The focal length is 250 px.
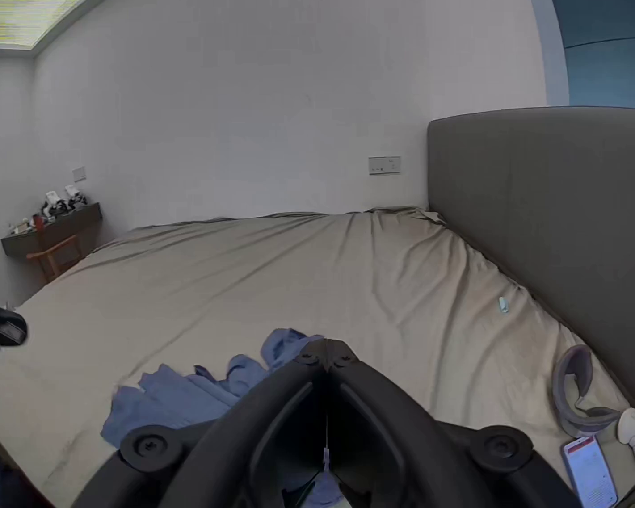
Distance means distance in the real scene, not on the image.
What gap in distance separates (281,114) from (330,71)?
0.345 m

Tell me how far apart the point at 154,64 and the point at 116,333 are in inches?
59.45

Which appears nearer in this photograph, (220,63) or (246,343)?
(246,343)

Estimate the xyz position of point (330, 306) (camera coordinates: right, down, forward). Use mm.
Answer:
(33, 134, 644)

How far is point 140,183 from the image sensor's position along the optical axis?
54.13 inches

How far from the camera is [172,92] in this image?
3.724 ft

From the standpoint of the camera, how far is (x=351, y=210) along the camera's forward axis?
1421 millimetres

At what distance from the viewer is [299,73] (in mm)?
1106

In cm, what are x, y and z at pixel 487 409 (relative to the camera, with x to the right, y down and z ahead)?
(27.6, 26.4, 30.8)

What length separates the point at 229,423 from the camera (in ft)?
0.194

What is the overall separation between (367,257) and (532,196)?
22.28 inches

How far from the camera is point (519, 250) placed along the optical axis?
581 millimetres

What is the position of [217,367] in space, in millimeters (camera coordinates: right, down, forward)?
(-207, 236, 470)

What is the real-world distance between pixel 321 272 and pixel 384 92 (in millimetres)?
1023

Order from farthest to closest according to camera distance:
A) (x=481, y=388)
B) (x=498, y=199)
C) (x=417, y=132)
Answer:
(x=417, y=132)
(x=498, y=199)
(x=481, y=388)

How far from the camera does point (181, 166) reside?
4.364 feet

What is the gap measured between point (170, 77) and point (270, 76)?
628 mm

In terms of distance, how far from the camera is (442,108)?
1091 millimetres

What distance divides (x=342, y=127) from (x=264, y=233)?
2.247 feet

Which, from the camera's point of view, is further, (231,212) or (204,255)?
(231,212)

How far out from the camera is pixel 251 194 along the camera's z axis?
139.8 cm

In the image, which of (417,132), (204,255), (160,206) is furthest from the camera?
(160,206)

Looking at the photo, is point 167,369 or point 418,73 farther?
point 418,73
